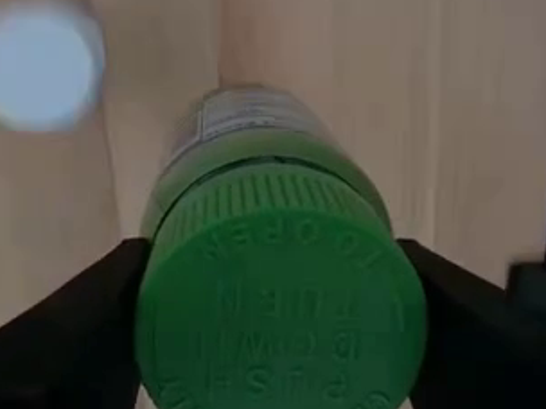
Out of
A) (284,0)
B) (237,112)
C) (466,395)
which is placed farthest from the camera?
(284,0)

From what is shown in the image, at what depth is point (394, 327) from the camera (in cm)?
8.9

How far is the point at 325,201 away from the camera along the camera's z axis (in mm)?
86

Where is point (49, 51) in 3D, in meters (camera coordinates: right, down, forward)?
(-0.061, -0.042, 0.152)

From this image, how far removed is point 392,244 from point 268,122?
0.134 ft

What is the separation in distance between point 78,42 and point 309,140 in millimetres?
83

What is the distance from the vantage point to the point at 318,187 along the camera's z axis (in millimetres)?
90

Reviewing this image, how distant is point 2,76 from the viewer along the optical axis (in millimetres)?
151

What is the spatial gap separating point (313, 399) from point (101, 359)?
33 mm

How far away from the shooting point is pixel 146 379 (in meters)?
0.087

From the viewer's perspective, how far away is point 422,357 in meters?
0.093

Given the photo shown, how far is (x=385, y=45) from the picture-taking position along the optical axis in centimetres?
24.5

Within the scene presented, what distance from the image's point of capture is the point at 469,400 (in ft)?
0.267

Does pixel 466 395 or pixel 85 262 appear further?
pixel 85 262

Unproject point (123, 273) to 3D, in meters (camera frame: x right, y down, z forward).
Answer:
(-0.023, 0.010, 0.088)

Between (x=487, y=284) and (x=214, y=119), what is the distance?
0.220ft

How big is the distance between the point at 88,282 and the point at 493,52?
0.226 metres

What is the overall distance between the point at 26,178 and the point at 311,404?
0.178 meters

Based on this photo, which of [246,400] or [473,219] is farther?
[473,219]

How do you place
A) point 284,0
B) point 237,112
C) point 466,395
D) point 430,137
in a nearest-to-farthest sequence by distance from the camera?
point 466,395, point 237,112, point 284,0, point 430,137

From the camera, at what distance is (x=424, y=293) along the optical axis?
3.58 inches

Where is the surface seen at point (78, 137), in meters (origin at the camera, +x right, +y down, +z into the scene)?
(-0.079, -0.027, 0.227)

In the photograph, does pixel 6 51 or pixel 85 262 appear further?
pixel 85 262
